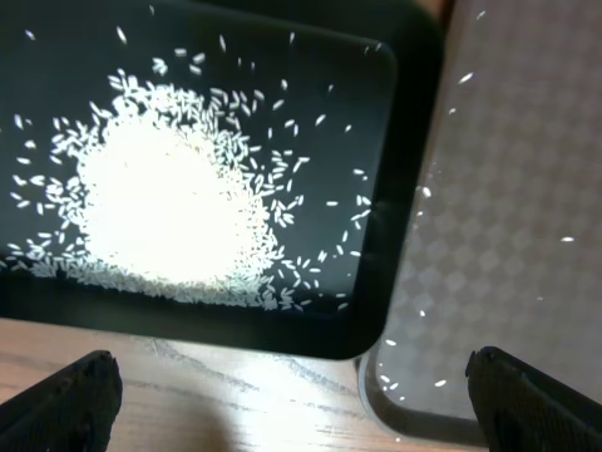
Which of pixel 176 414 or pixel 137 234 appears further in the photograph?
pixel 176 414

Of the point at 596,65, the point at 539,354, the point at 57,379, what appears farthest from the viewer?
the point at 539,354

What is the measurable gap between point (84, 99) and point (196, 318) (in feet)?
0.450

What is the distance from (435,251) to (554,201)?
83mm

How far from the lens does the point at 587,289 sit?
27.3 centimetres

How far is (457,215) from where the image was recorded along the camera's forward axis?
254 mm

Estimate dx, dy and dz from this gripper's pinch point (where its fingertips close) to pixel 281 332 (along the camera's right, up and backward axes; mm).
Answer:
(-8, -28, -143)

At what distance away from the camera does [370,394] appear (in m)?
0.265

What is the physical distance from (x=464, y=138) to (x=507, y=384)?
194 millimetres

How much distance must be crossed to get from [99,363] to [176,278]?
0.506ft

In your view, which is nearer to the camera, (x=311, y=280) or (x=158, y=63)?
(x=158, y=63)

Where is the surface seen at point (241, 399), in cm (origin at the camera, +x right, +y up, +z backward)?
(-3.9, -11.3, -26.3)

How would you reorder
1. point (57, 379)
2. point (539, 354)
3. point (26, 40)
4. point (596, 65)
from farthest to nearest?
point (539, 354)
point (596, 65)
point (26, 40)
point (57, 379)

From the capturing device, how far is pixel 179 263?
24.0 centimetres

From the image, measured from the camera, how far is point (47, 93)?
219mm

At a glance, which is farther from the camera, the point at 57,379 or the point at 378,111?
the point at 378,111

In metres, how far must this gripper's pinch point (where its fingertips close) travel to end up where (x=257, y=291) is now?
0.156

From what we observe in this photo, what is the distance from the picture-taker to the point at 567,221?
0.864ft

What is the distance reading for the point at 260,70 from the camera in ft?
0.749

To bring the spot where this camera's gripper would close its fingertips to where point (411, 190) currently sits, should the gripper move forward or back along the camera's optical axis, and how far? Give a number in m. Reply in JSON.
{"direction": "forward", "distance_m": 0.125}

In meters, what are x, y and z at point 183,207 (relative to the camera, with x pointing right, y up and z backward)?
(-0.068, 0.011, -0.235)

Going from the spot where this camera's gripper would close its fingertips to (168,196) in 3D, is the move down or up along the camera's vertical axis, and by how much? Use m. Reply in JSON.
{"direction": "up", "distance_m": 0.051}

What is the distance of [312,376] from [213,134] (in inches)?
6.44

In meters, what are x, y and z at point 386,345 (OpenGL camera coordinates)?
(0.056, -0.078, -0.264)

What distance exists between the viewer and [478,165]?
25.1 cm

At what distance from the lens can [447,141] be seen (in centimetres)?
24.6

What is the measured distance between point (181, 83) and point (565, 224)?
252 millimetres
